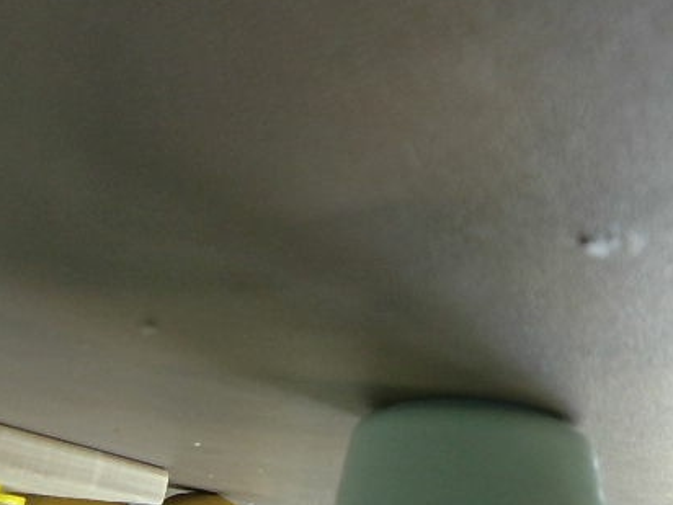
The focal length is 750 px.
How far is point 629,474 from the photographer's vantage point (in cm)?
22.6

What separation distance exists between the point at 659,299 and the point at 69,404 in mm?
187

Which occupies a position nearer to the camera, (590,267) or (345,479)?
(590,267)

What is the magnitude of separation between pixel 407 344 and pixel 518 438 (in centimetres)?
4.1

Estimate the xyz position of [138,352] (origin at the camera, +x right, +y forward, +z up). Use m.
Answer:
(-0.041, 0.159, -0.021)

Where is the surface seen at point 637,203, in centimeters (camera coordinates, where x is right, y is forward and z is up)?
(3.0, 7.5, 0.5)

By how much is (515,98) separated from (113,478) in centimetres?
31.6

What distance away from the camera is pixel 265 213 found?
8.8cm

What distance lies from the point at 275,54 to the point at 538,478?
0.115 m

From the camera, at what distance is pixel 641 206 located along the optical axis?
0.246 ft

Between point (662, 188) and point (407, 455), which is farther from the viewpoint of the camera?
point (407, 455)

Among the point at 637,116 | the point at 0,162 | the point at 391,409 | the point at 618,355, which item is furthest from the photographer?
the point at 391,409

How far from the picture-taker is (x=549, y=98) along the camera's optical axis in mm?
61

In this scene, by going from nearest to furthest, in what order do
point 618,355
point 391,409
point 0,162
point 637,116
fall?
point 637,116
point 0,162
point 618,355
point 391,409

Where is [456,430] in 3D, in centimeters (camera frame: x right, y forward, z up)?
(2.4, 15.3, -3.6)

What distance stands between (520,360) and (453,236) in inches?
1.99

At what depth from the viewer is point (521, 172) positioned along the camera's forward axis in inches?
2.84

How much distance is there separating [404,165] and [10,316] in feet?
0.331

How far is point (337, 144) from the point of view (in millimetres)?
72

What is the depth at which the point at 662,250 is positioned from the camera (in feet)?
0.275

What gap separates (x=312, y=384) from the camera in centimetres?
16.6

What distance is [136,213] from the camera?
3.67 inches
